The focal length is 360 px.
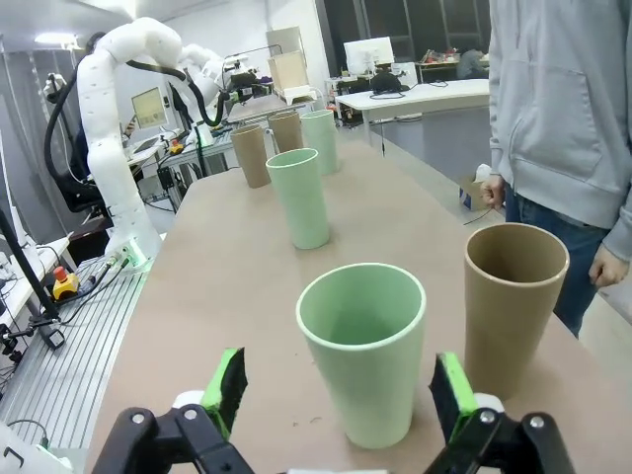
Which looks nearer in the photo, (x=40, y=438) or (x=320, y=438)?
(x=320, y=438)

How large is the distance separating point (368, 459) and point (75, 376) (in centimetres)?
68.2

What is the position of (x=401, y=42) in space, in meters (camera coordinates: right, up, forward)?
(1.600, 3.879, 5.671)

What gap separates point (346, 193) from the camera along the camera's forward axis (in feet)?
2.636

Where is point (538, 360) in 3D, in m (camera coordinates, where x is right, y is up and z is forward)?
(0.246, -0.121, 0.323)

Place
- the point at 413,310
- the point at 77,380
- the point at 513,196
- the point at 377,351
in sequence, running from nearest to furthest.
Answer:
the point at 377,351
the point at 413,310
the point at 77,380
the point at 513,196

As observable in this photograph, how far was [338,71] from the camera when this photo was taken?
5.787 meters

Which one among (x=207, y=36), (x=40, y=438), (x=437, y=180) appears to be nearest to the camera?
(x=40, y=438)

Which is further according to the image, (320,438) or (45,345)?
(45,345)

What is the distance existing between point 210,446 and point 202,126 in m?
2.643

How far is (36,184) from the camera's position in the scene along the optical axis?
3.502 meters

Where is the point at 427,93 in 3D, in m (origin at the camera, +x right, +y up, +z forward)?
(0.666, 0.942, 1.897)

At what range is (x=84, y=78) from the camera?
0.713 metres

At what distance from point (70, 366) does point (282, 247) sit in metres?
0.581

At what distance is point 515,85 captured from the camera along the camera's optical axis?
0.543 metres

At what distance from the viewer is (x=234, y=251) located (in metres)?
0.672

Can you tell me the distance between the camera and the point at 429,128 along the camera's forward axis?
14.747 feet

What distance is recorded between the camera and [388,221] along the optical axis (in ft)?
2.148

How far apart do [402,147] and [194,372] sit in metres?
4.058

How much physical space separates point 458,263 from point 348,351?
368 mm

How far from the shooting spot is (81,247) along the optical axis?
2.129 meters

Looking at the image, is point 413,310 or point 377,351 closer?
point 377,351

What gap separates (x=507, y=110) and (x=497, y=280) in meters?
0.548
